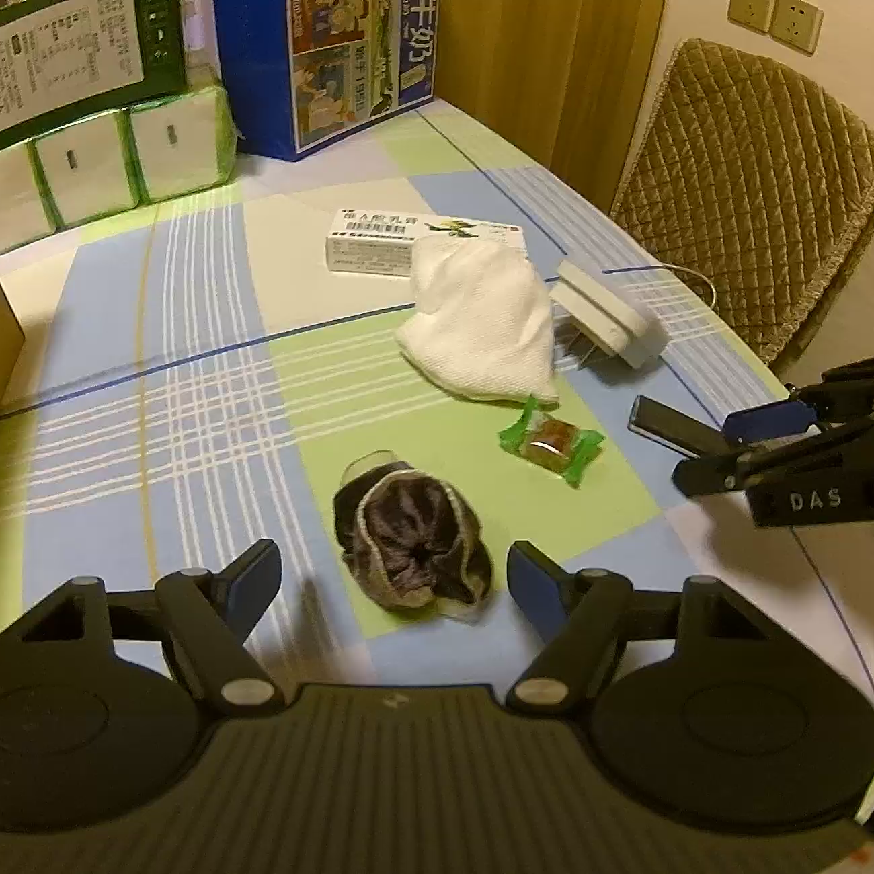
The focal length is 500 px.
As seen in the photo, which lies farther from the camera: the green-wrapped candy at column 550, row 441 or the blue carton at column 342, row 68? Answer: I'd go with the blue carton.
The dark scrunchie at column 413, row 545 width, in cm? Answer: Roughly 6.2 centimetres.
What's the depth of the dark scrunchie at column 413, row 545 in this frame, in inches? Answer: It's about 6.1 inches away.
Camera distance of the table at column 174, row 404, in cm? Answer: The camera is 24.5 centimetres from the table at column 174, row 404.
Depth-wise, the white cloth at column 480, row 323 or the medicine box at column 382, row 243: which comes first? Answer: Going with the white cloth.
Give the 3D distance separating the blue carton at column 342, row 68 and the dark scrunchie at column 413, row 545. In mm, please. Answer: Around 470 millimetres.
